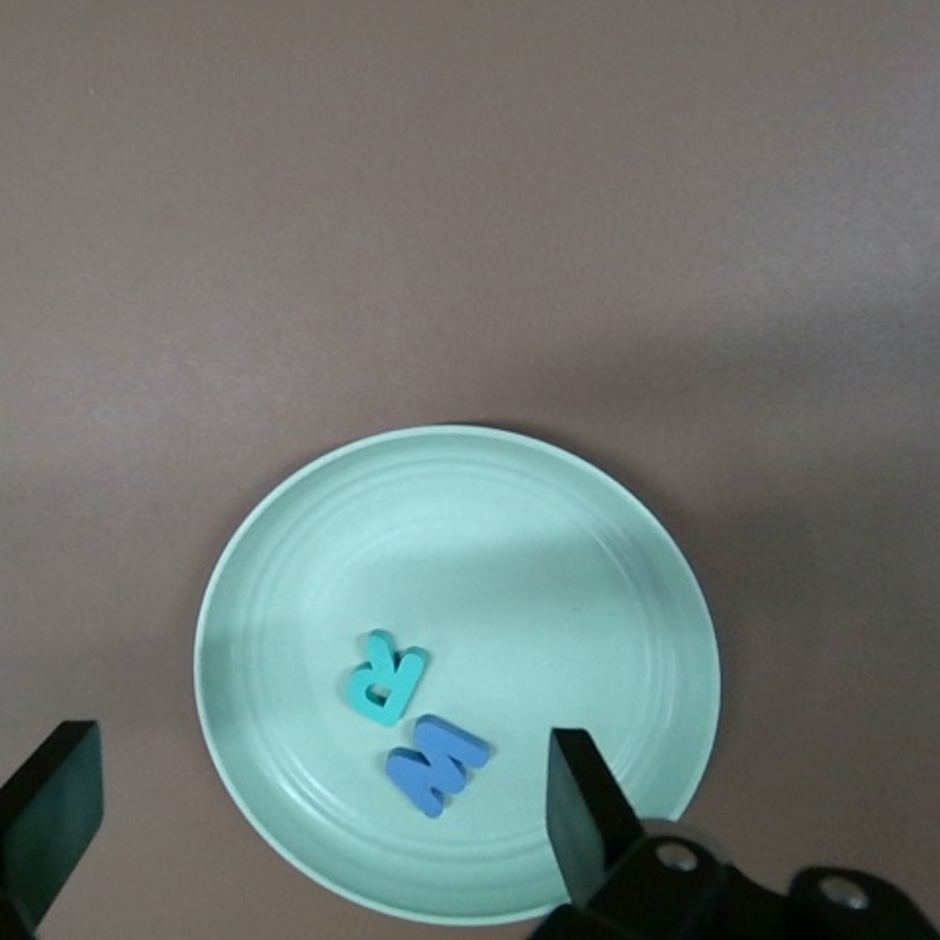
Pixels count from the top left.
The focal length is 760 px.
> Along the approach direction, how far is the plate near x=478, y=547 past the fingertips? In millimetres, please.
139 mm
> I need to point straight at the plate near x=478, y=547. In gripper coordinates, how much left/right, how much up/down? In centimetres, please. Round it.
right by 5 cm and up by 2 cm
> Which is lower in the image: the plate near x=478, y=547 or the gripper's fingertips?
the gripper's fingertips
